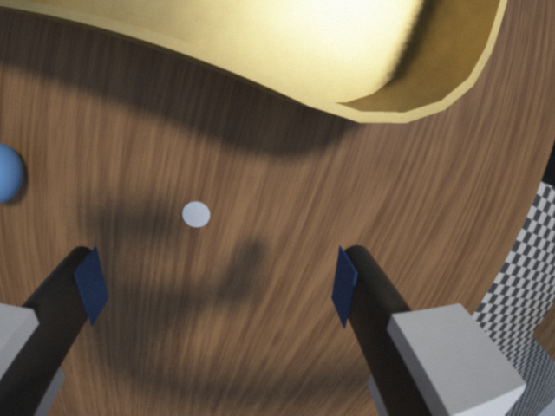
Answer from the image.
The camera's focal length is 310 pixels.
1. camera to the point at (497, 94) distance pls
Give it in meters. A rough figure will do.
0.19 meters
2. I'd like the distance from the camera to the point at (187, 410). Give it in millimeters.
283 millimeters
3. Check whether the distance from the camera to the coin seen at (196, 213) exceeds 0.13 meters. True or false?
True
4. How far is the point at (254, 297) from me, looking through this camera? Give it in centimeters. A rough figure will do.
23 centimeters
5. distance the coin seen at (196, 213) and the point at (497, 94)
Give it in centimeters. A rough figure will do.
24 centimeters
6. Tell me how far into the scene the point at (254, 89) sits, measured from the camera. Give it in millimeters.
173 millimeters
